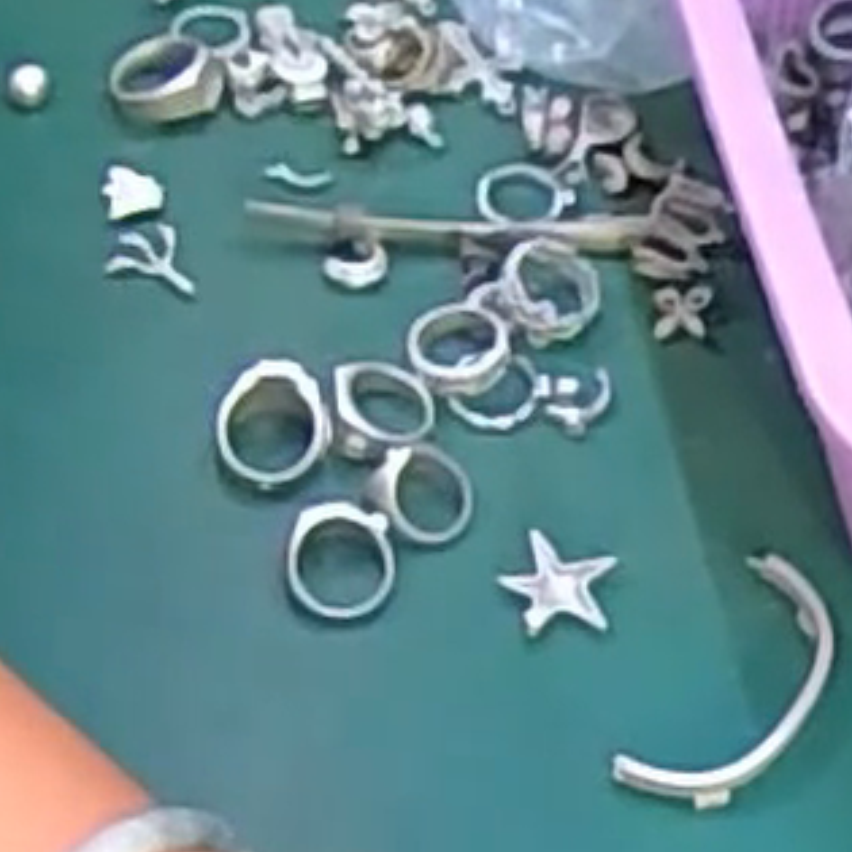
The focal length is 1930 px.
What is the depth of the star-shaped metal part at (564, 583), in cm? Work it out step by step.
Opposite edges: (498, 576), (606, 575)
Actual size ≈ 2.3 cm
Apparent size = sqrt((606 - 498)^2 + (576 - 575)^2) = 108 px
Distance = focal length * actual size / apparent size = 1930 * 2.3 / 108 = 41.1 cm
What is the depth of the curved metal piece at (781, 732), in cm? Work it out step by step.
Opposite edges: (801, 570), (648, 796)
Actual size ≈ 5.7 cm
Apparent size = sqrt((801 - 648)^2 + (796 - 570)^2) = 273 px
Distance = focal length * actual size / apparent size = 1930 * 5.7 / 273 = 40.3 cm
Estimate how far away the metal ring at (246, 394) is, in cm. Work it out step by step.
Opposite edges: (273, 359), (273, 491)
Actual size ≈ 2.9 cm
Apparent size = 491 - 359 = 132 px
Distance = focal length * actual size / apparent size = 1930 * 2.9 / 132 = 42.4 cm
